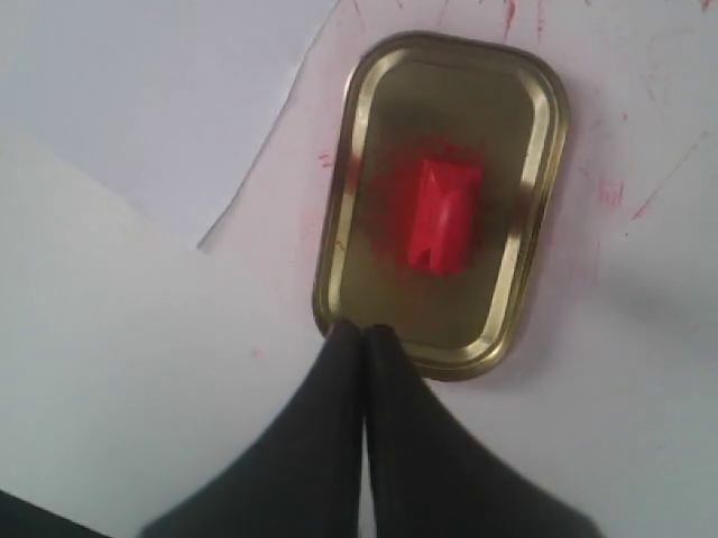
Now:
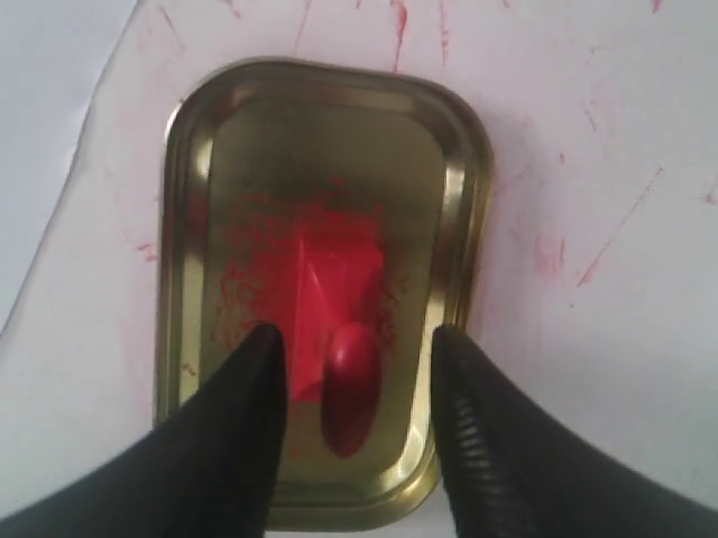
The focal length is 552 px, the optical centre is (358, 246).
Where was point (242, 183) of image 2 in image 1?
[391, 119]
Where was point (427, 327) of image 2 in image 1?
[510, 235]
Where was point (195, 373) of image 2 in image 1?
[344, 249]
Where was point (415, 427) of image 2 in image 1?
[494, 312]
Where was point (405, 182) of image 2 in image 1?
[504, 126]
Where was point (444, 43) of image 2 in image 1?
[540, 28]
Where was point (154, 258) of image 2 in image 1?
[328, 165]
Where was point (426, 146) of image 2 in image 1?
[522, 101]
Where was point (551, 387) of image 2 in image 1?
[604, 296]
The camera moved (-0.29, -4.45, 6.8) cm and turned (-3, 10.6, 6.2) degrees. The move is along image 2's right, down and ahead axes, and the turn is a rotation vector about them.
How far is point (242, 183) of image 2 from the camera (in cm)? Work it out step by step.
Match in image 1: (391, 119)
Lens distortion: small
Corrected for the turn = (391, 119) rotated by (3, -10.6, -6.2) degrees = (273, 90)
Shift in y = 90 - 183 = -93 px
Pixels from centre = 90 - 246 = -156 px
Depth = (focal length * move down - pixels from centre * move ahead) / shift = (552 * (-4.45) - (-156) * 6.8) / (-93) = (-2456.4 - (-1060.8)) / (-93) = -1395.6 / (-93) = 15.0 cm
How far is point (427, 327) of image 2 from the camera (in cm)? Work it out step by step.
Match in image 1: (510, 235)
Lens distortion: small
Corrected for the turn = (510, 235) rotated by (3, -10.6, -6.2) degrees = (401, 196)
Shift in y = 196 - 327 = -131 px
Pixels from centre = 196 - 246 = -50 px
Depth = (focal length * move down - pixels from centre * move ahead) / shift = (552 * (-4.45) - (-50) * 6.8) / (-131) = (-2456.4 - (-340)) / (-131) = -2116.4 / (-131) = 16.2 cm
